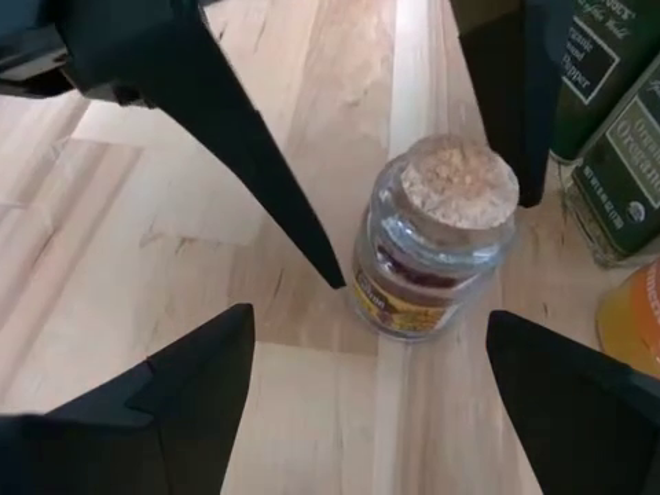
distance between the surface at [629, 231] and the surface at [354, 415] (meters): 0.116
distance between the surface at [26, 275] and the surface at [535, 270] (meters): 0.183
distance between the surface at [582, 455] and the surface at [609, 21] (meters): 0.157
